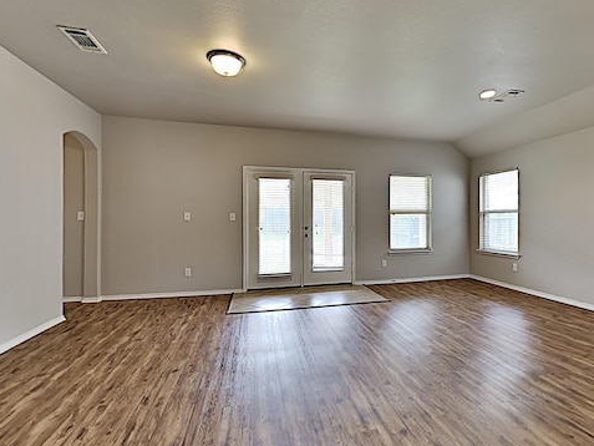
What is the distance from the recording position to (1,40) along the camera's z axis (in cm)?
322

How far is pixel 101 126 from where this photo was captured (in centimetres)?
541

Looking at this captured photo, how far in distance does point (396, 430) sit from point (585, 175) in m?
4.52

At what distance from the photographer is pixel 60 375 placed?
288 cm

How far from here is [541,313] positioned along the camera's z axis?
406 centimetres

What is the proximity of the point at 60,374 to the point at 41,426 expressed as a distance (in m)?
0.80

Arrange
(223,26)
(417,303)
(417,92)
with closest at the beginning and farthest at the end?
(223,26)
(417,92)
(417,303)

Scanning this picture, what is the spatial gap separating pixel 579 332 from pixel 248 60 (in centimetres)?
442

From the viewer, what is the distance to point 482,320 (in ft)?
12.6

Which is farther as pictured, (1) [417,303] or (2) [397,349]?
(1) [417,303]

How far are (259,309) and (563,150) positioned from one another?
4.93 m

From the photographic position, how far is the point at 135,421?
7.12 ft

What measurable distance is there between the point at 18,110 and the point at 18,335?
2.17m

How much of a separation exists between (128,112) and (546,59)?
17.2 ft

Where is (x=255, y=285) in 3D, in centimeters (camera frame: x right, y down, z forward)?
(-64, 106, 581)

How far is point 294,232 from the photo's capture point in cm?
592

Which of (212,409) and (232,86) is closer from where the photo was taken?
(212,409)

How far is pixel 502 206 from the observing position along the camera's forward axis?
229 inches

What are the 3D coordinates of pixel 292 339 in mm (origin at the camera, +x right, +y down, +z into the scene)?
(-27, 1193, 3497)

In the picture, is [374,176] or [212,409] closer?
[212,409]

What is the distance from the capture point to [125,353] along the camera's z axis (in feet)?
10.9

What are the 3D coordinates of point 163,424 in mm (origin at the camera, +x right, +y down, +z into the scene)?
(-774, 1199, 2124)

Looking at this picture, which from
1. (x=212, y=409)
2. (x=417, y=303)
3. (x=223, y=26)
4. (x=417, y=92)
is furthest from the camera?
(x=417, y=303)
